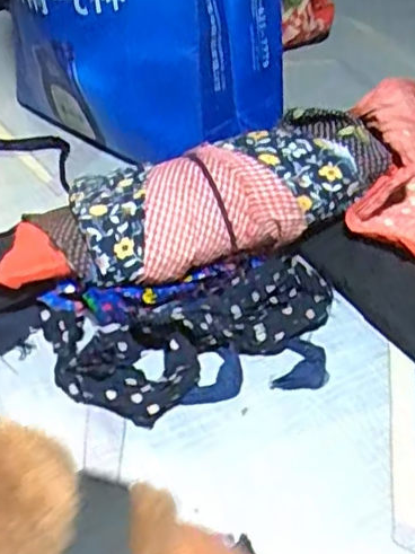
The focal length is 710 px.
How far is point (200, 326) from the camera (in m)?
0.500
